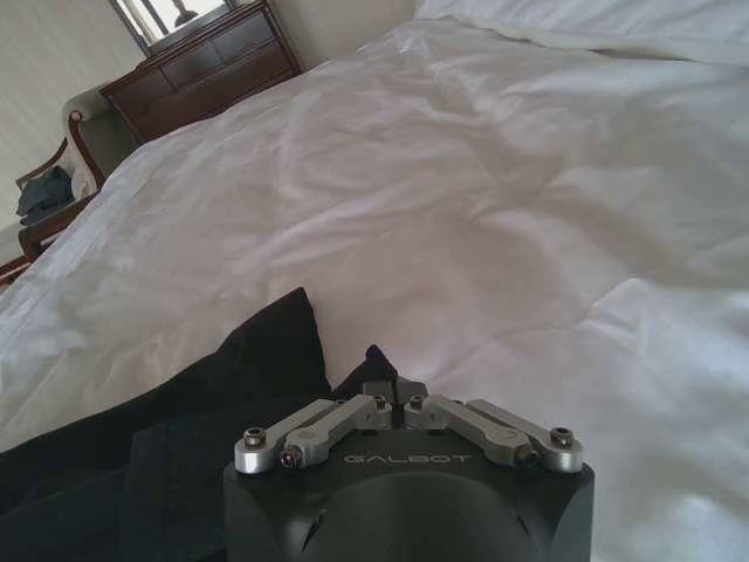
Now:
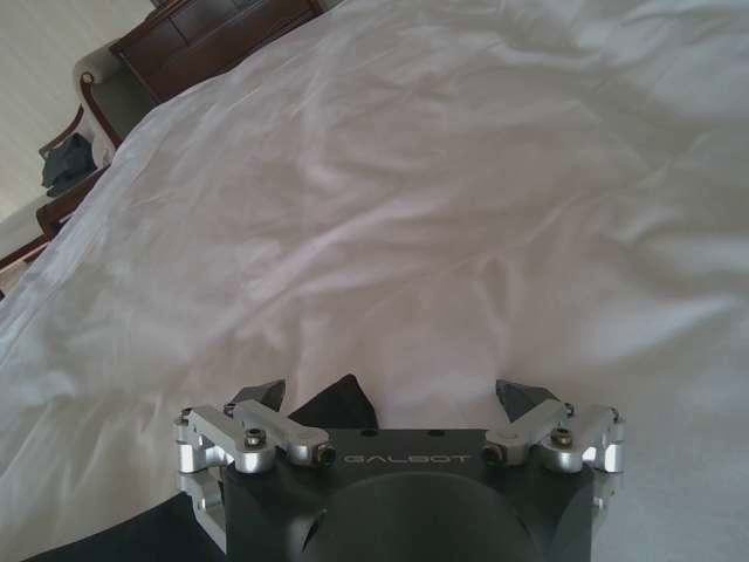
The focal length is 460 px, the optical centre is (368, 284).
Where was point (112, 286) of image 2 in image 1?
[116, 273]
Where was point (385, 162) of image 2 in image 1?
[338, 182]
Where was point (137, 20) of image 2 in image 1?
[128, 68]
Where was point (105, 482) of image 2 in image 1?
[120, 387]
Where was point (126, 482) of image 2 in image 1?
[137, 385]
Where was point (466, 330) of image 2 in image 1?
[374, 271]
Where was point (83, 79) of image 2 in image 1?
[72, 116]
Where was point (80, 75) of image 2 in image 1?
[69, 113]
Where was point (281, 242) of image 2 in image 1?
[257, 236]
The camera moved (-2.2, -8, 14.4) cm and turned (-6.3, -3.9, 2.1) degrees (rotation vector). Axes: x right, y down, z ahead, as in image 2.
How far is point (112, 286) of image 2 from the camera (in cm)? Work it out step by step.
Match in image 1: (116, 273)
Lens distortion: small
With the camera's turn undone = (116, 273) rotated by (6.3, 3.9, -2.1) degrees = (152, 232)
Parallax in y = 232 - 286 = -54 px
Pixels from centre = 232 - 284 = -52 px
Depth = (focal length * move down - pixels from centre * move ahead) / parallax = (460 * (-8) - (-52) * 14.4) / (-54) = (-3680 - (-748.8)) / (-54) = -2931.2 / (-54) = 54.3 cm
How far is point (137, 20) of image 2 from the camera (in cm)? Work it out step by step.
Match in image 1: (128, 68)
Lens distortion: small
With the camera's turn undone = (128, 68) rotated by (6.3, 3.9, -2.1) degrees = (145, 20)
Parallax in x = 145 - 137 = 8 px, too small to triangulate
Estimated depth ~ 287.7 cm
